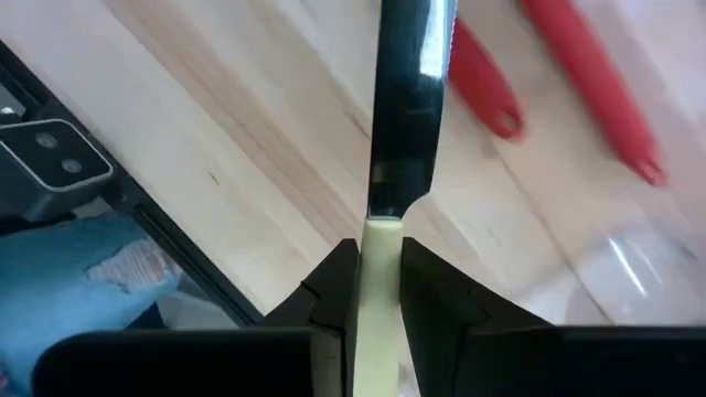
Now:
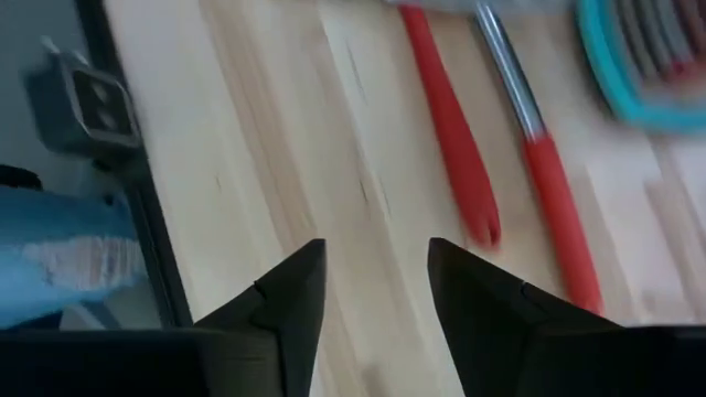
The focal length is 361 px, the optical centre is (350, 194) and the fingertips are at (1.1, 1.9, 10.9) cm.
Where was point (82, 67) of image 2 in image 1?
[12, 125]
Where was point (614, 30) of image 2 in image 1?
out of view
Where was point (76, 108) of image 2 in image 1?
[34, 175]
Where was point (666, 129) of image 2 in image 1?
out of view
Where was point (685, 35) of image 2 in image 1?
out of view
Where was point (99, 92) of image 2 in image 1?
[47, 141]
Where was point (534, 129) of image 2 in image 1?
out of view
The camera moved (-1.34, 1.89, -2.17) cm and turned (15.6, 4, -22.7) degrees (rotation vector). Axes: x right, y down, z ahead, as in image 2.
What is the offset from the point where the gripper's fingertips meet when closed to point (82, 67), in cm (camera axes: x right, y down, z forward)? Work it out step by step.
Match in image 1: (12, 125)
Lens distortion: small
Corrected for the turn = (12, 125) rotated by (-15.6, -4, 22.7) degrees = (21, 91)
Parallax in x = 21 - 82 = -61 px
Pixels from centre = 21 - 350 = -329 px
Depth = (focal length * move right - pixels from centre * move ahead) / parallax = (361 * (-1.34) - (-329) * (-2.17)) / (-61) = (-483.74 - 713.93) / (-61) = -1197.67 / (-61) = 19.6 cm
Right of the camera: about -14.8 cm
Down from the camera: about -7.0 cm
Offset = (right, down, depth) - fingertips = (-14.8, -7.0, 19.6) - (1.1, 1.9, 10.9) = (-15.9, -8.9, 8.7) cm
Would closing now pinch that exact spot? no
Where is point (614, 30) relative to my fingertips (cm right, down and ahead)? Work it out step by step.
Match in image 1: out of view, so can't triangulate
Depth: about 20.4 cm
Right of the camera: about 15.2 cm
Down from the camera: about -9.4 cm
Offset = (right, down, depth) - fingertips = (15.2, -9.4, 20.4) - (1.1, 1.9, 10.9) = (14.1, -11.3, 9.5) cm
Would closing now pinch that exact spot? no
